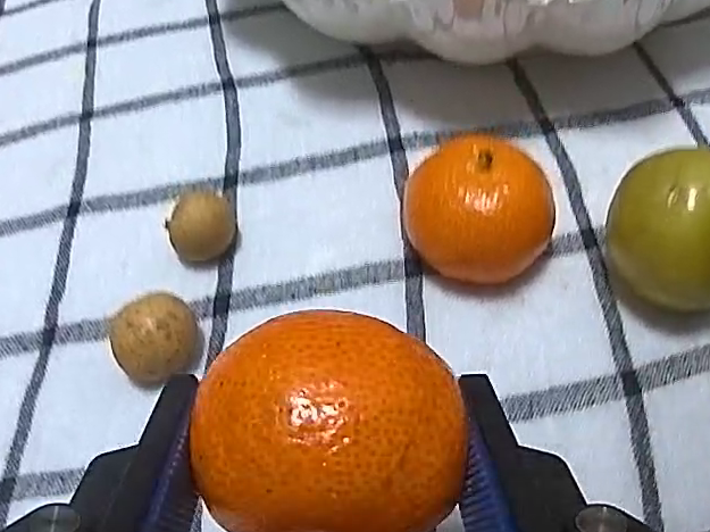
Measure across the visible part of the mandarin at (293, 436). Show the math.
Real size: about 4.0 cm
Edge pixels: (191, 436), (467, 436)
Apparent size = 467 - 191 = 276 px
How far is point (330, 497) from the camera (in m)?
0.087
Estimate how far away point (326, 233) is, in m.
0.235
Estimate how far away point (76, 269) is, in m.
0.235
